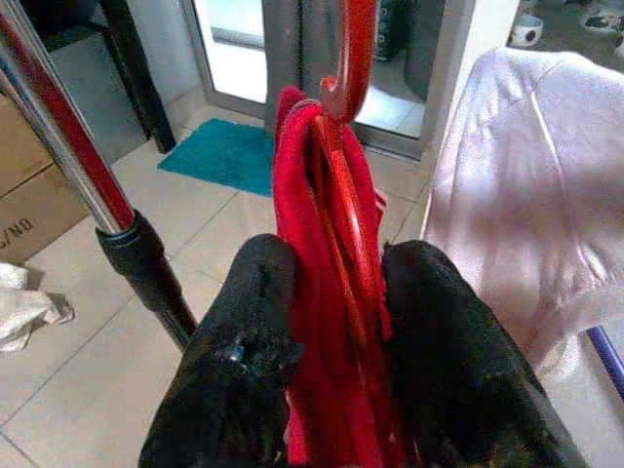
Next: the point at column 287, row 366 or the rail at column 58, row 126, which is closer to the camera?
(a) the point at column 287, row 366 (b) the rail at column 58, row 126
a
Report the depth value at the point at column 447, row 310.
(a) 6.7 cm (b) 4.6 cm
a
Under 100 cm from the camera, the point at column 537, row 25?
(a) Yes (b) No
a
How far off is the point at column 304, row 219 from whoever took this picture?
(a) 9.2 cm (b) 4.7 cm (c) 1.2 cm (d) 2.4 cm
a
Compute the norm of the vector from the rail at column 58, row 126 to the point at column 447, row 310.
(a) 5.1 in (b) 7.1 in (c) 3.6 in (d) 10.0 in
b
